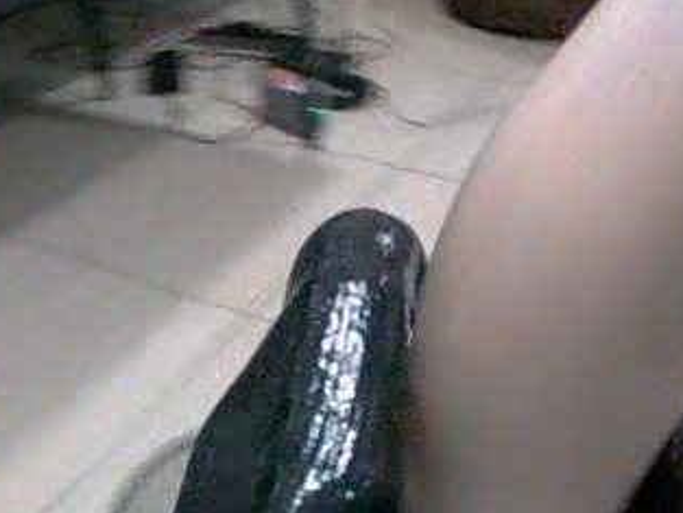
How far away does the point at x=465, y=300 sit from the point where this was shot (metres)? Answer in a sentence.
The z-distance from the camera to the point at x=465, y=300 is 0.065m.

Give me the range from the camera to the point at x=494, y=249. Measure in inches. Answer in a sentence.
Relative to the camera, the point at x=494, y=249 sits at a depth of 2.5in.

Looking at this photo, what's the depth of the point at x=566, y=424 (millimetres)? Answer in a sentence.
The distance from the camera to the point at x=566, y=424 is 62mm.

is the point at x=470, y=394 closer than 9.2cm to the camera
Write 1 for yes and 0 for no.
1

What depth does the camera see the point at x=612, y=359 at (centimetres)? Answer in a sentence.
Measured from the camera, the point at x=612, y=359 is 6.0cm away.

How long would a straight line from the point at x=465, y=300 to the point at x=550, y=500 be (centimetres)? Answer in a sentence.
As the crow flies, the point at x=465, y=300 to the point at x=550, y=500 is 1.6cm.

